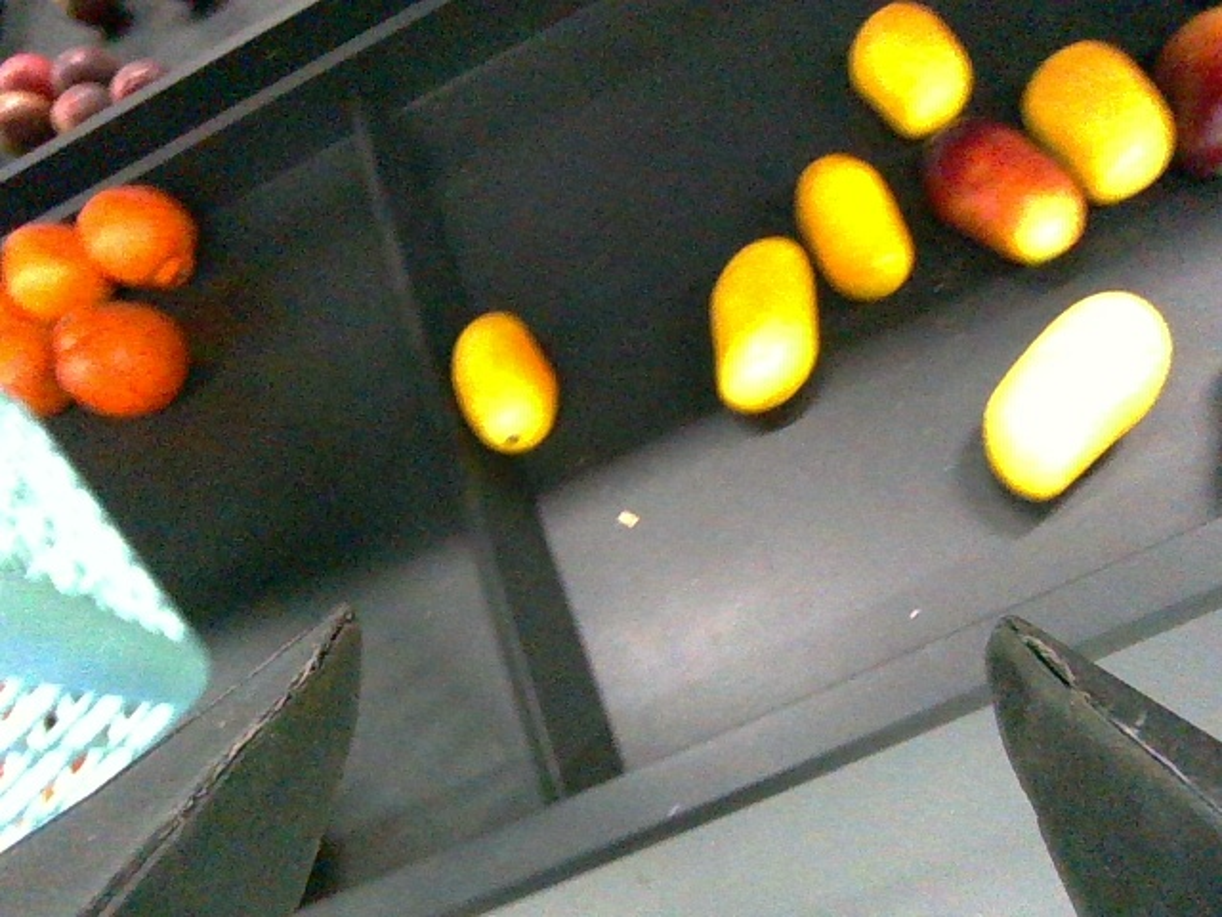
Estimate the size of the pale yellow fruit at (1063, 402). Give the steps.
Actual span: about 11.8 cm
Opposite edges: (993, 474), (1156, 310)
Apparent span = sqrt((1156 - 993)^2 + (474 - 310)^2) = 231 px
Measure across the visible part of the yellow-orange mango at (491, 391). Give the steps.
Actual span: about 7.1 cm
Opposite edges: (458, 410), (546, 360)
Apparent span = sqrt((546 - 458)^2 + (410 - 360)^2) = 101 px
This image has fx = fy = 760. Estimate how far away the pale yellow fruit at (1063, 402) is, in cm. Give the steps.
Distance = focal length * actual span / apparent span = 760 * 11.8 / 231 = 38.8 cm
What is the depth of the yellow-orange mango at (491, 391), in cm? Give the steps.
Distance = focal length * actual span / apparent span = 760 * 7.1 / 101 = 53.4 cm
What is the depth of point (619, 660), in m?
0.45
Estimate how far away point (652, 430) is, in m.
0.51
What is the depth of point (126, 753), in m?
0.23
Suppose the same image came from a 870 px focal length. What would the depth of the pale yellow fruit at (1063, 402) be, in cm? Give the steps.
Distance = focal length * actual span / apparent span = 870 * 11.8 / 231 = 44.4 cm
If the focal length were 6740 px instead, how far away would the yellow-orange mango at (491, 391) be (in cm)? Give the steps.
Distance = focal length * actual span / apparent span = 6740 * 7.1 / 101 = 473.8 cm
